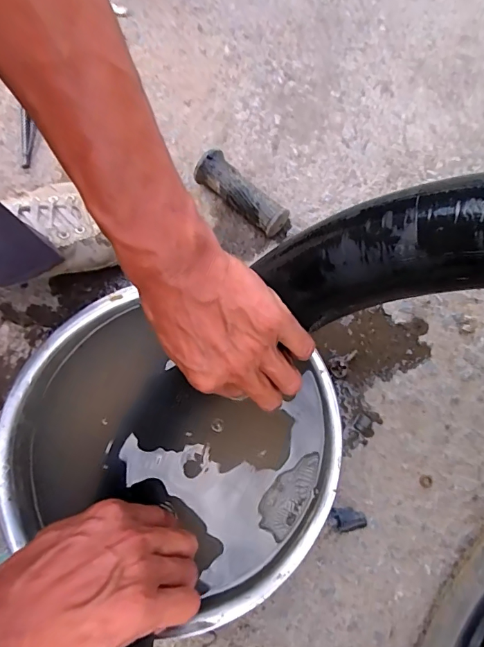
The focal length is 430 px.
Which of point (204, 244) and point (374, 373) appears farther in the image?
point (374, 373)

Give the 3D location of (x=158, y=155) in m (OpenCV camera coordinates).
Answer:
(-0.048, -0.099, 0.259)

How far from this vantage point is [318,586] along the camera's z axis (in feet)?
1.34

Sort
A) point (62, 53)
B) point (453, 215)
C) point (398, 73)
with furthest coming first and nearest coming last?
point (398, 73) > point (453, 215) > point (62, 53)

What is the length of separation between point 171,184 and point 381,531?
1.219 feet

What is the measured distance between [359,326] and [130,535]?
299 millimetres

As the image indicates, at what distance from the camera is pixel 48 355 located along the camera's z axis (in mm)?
386

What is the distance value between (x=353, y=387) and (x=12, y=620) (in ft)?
1.08

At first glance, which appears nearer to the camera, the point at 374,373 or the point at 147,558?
the point at 147,558

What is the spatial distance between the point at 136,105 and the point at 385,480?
1.284 ft

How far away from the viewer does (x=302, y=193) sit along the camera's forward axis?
49.4 centimetres

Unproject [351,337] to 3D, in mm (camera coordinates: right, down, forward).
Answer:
(123, 15, 463)

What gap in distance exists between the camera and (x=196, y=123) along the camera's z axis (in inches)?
21.23

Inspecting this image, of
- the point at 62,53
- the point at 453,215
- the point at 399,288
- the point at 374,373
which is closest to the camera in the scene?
the point at 62,53

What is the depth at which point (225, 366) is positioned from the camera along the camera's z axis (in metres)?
0.31

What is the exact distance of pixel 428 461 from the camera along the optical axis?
426mm

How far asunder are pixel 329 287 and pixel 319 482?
0.17m

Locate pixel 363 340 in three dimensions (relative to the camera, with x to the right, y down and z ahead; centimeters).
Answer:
(13.6, 1.8, 46.0)

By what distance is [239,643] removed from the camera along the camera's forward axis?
405 mm

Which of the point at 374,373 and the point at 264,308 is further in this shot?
the point at 374,373

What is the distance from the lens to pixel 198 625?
32.9 centimetres

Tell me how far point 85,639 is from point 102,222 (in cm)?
23.9

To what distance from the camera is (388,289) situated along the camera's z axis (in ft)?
0.90
